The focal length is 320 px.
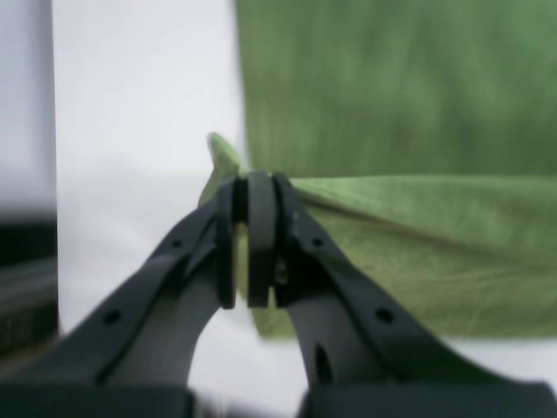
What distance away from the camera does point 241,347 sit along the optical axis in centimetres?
28.0

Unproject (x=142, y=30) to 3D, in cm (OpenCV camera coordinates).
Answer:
(-14.3, -18.8, 32.2)

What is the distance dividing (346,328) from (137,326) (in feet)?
0.136

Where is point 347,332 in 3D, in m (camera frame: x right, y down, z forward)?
(0.014, 0.025, 0.066)

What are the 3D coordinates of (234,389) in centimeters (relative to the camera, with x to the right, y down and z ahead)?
(-4.0, 16.3, 28.0)

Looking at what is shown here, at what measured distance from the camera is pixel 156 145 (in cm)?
31.9

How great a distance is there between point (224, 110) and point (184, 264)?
236 millimetres

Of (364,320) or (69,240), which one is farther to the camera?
(69,240)

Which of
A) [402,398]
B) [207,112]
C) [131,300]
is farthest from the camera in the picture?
[207,112]

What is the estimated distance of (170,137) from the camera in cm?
31.3

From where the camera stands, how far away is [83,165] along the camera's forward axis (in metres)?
0.350

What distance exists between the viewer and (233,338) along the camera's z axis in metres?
0.283

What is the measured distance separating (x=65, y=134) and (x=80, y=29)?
0.403ft

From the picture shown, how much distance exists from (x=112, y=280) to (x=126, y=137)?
0.158 m

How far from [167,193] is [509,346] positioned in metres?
0.294

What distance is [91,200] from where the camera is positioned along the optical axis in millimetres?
347

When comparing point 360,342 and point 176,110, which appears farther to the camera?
point 176,110

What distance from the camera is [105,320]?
5.9 cm

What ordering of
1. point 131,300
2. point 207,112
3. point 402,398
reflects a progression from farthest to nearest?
point 207,112, point 131,300, point 402,398

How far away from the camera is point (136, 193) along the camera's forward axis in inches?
12.88

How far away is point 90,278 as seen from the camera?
0.342 m

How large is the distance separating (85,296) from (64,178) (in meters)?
0.144

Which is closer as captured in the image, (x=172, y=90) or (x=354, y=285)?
(x=354, y=285)
